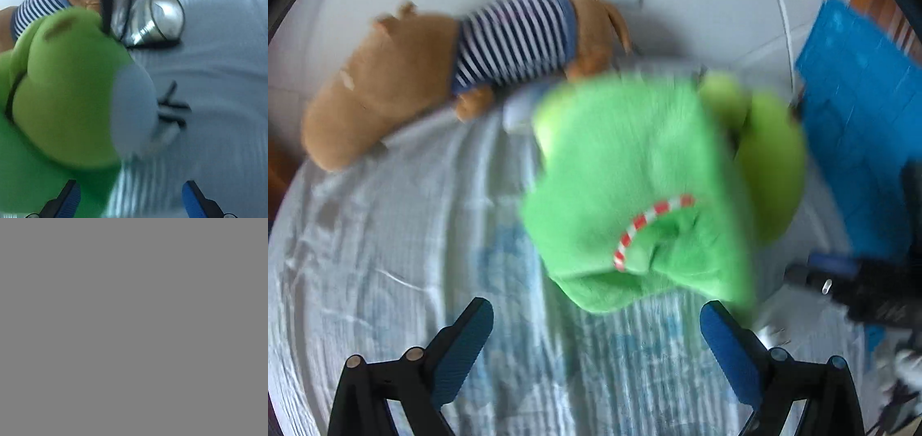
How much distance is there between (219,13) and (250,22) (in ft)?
0.18

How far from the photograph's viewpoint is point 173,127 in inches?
7.04

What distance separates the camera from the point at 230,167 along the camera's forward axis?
14.2 cm

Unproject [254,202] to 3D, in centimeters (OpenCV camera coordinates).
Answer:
(11.6, 8.2, 11.9)

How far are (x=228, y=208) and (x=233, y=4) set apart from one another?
0.33m

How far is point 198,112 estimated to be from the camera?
179mm

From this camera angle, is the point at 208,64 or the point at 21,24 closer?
the point at 208,64

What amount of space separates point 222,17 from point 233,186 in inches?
10.03

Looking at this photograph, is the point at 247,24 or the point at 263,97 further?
the point at 247,24

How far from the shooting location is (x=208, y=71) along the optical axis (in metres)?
0.20

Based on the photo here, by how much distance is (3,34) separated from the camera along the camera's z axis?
11.06 inches

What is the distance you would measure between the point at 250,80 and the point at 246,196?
131mm

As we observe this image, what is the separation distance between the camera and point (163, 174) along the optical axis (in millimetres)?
161

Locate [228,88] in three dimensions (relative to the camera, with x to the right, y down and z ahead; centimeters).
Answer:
(10.7, -2.7, 18.0)

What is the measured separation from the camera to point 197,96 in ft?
0.62

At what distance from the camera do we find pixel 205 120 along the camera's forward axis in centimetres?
17.2

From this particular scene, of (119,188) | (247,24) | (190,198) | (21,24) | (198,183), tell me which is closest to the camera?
(190,198)

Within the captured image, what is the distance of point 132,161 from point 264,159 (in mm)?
139

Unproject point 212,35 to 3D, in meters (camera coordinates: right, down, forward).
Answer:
(0.113, -0.110, 0.222)

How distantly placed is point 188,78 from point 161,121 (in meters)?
0.06

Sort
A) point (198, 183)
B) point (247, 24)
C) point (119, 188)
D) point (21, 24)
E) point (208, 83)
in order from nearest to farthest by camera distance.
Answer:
point (198, 183) → point (119, 188) → point (208, 83) → point (247, 24) → point (21, 24)

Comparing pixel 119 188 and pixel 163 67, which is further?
pixel 163 67

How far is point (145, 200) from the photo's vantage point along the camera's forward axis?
0.507ft
